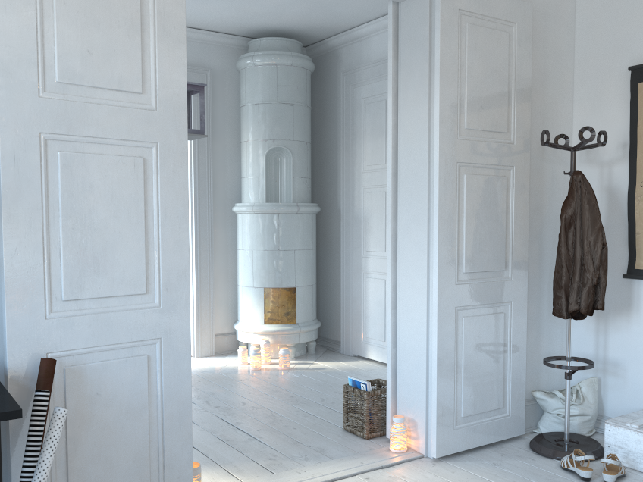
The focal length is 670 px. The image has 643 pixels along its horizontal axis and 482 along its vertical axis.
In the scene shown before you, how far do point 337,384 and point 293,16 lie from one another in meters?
2.90

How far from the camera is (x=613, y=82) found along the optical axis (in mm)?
3713

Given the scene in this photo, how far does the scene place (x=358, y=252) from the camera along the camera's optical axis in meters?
5.80

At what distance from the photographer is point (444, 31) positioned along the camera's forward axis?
324cm

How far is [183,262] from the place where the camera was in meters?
2.55

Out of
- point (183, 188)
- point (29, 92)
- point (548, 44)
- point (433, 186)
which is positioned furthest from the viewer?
point (548, 44)

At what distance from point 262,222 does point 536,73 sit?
8.79ft

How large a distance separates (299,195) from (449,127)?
265 centimetres

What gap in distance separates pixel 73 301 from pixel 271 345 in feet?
11.8

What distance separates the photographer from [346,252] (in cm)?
592

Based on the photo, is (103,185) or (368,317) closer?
(103,185)

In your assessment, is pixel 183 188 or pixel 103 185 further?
pixel 183 188

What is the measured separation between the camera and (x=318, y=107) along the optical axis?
6.36 metres

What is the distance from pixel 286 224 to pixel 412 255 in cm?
238

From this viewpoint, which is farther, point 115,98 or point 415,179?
point 415,179

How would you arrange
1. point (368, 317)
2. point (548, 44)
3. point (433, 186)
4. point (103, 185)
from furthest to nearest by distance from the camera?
point (368, 317) > point (548, 44) > point (433, 186) > point (103, 185)

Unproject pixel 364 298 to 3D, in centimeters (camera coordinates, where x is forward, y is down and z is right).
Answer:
(575, 50, 37)

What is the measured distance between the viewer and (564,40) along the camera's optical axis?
3.87 metres

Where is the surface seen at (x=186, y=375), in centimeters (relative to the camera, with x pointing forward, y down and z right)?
(257, 52, -52)

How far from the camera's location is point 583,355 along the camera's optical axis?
3.88 metres

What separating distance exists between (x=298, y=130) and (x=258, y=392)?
2.29m

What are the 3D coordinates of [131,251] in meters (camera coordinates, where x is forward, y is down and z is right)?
(2.41, 0.04, -0.68)

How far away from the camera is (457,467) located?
3.23 metres
